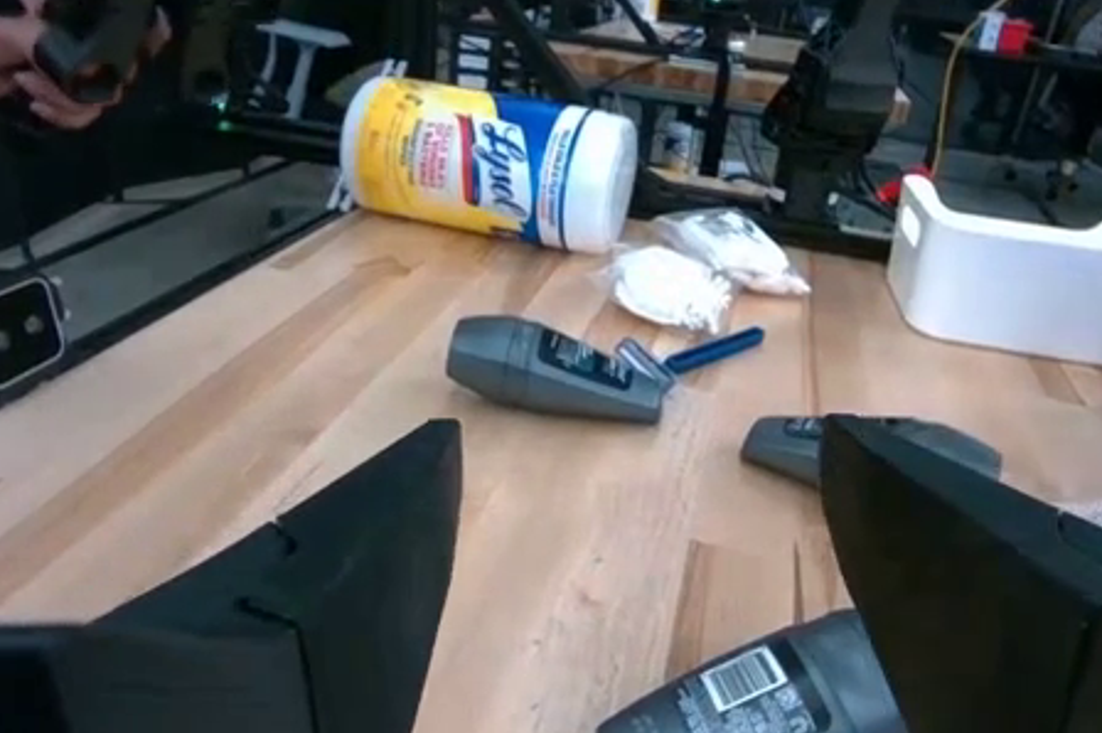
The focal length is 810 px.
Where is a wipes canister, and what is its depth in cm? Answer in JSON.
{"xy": [490, 163], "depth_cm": 57.8}
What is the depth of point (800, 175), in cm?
68.2
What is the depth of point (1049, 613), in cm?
6.4
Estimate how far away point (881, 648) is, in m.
0.091
